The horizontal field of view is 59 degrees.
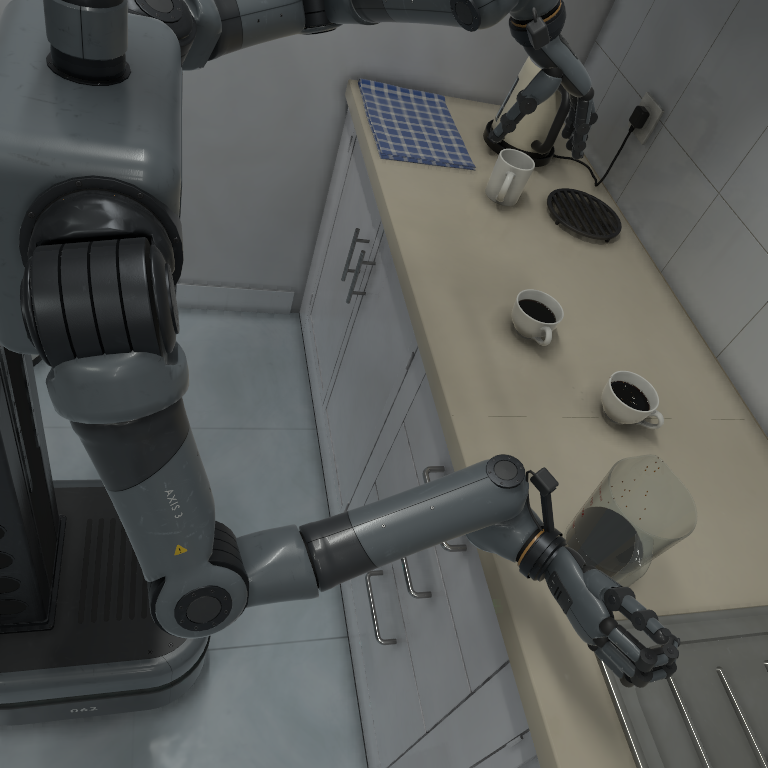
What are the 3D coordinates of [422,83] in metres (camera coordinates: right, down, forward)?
(0.098, -0.766, 1.739)

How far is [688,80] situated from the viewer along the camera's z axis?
142.3cm

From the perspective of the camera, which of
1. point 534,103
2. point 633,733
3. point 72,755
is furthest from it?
point 72,755

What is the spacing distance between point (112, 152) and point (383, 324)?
3.034ft

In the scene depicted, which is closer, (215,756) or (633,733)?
(633,733)

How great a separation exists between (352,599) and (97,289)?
4.110 feet

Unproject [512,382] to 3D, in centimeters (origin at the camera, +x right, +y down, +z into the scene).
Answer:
(21.4, -0.2, 113.5)

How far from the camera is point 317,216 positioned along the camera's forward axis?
1997 mm

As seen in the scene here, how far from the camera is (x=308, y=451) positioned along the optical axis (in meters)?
1.933

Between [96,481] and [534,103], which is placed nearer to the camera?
[534,103]

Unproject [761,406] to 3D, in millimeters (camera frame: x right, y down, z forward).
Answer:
(681, 41, 1229)

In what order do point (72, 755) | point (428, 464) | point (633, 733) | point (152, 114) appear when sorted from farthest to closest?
point (72, 755) > point (428, 464) > point (633, 733) > point (152, 114)

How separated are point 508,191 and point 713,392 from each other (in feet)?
1.917

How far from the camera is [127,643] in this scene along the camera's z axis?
124.7 cm

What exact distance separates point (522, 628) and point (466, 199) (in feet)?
3.082

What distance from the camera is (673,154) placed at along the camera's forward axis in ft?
4.785

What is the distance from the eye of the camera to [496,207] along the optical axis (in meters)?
1.483

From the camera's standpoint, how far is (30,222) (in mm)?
538

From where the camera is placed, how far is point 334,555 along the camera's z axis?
69.0 cm

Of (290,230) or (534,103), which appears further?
(290,230)

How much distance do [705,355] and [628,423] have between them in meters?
0.339

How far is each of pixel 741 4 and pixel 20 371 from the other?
4.648ft

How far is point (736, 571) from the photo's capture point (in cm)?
99.9
